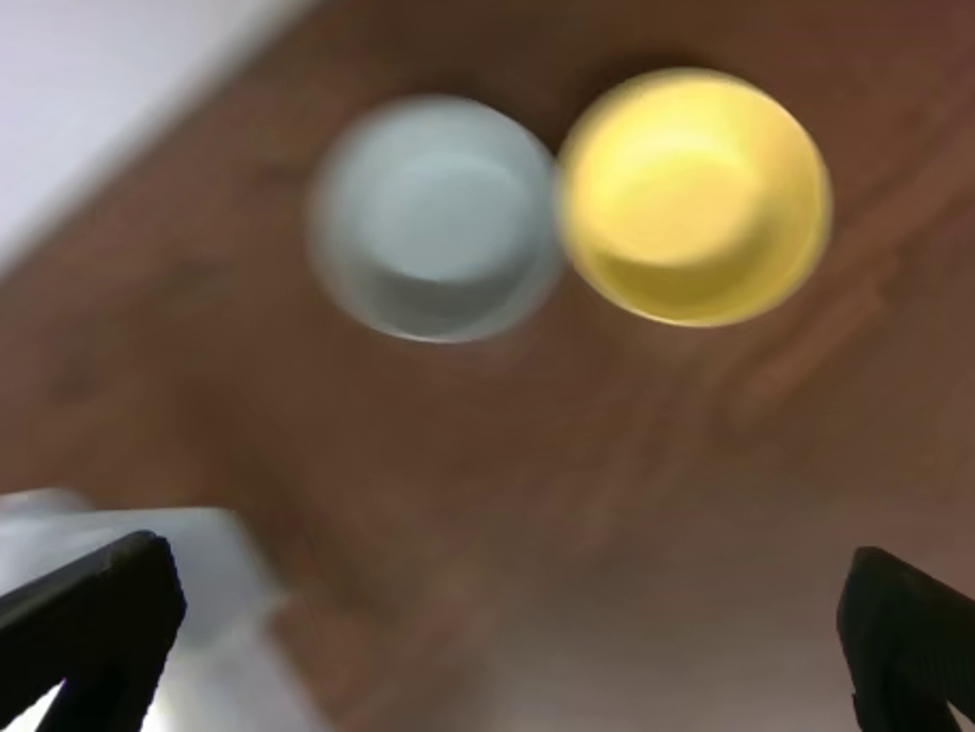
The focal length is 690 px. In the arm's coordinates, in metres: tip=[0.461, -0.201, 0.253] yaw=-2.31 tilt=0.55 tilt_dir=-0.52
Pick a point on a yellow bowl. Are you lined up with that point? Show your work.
Yellow bowl: pixel (698, 201)
Going straight down, the gripper lands at: (570, 471)
Offset right in the picture ≈ 0.066 m
Offset up in the picture ≈ 0.136 m
Picture right, in the arm's axes = (cos(yaw), sin(yaw)) = (cos(-2.31), sin(-2.31)) = (-0.674, -0.739)
Picture up, in the arm's axes = (-sin(yaw), cos(yaw)) = (0.739, -0.674)
Move = offset right · picture right + offset up · picture up = 0.066 · (-0.674, -0.739) + 0.136 · (0.739, -0.674) = (0.056, -0.140) m
Target = tip + move = (0.461, -0.201) + (0.056, -0.140) = (0.517, -0.341) m
Length of the move = √(0.056² + (-0.140)²) = 0.151 m
Lined up (within 0.02 m)? 0.151 ≥ 0.02, so no
